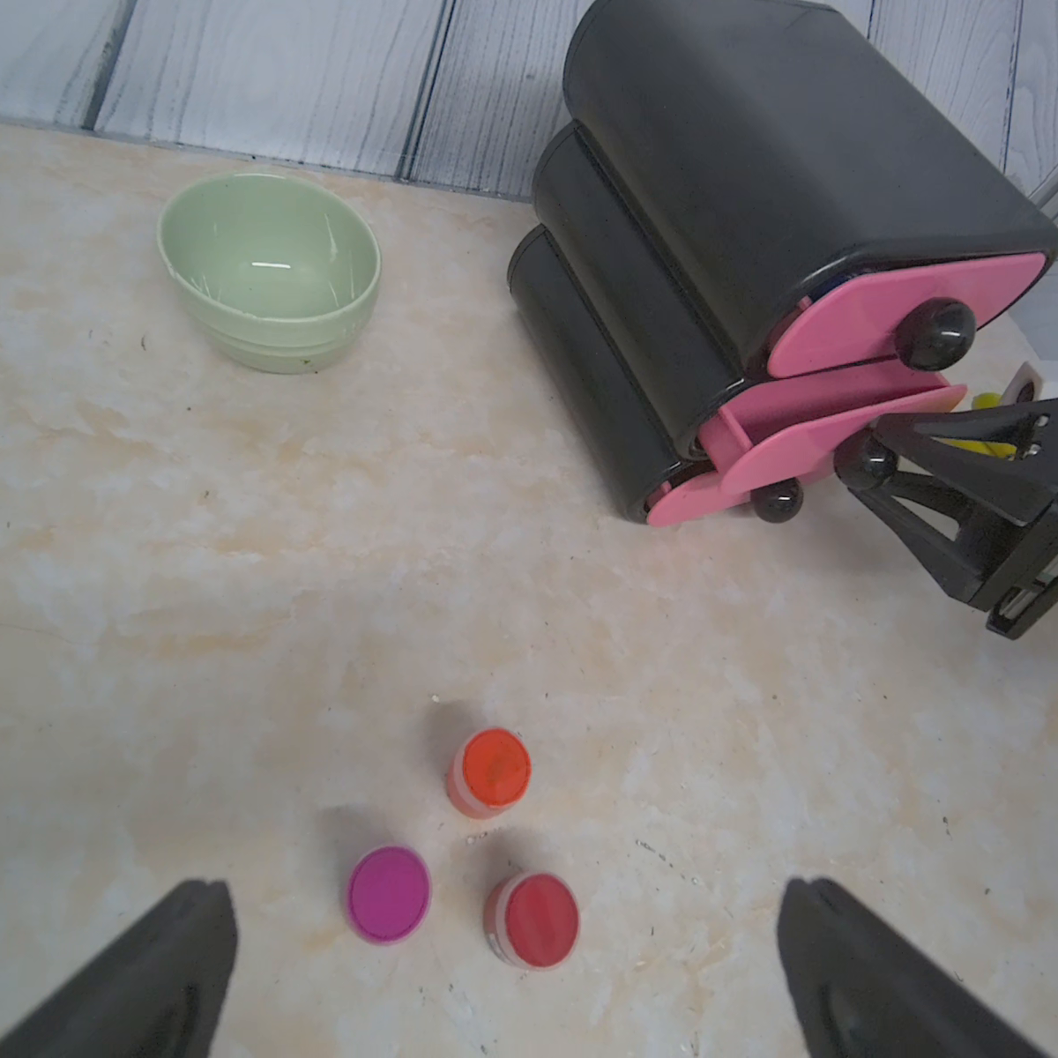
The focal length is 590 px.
I'd like to know the width of the orange can @ [489, 773]. Give it in centimetres. Answer: Probably around 3.8 cm.
How far is the orange can @ [489, 773] from where the picture was taken, in centimetres? Answer: That's 25.0 cm.
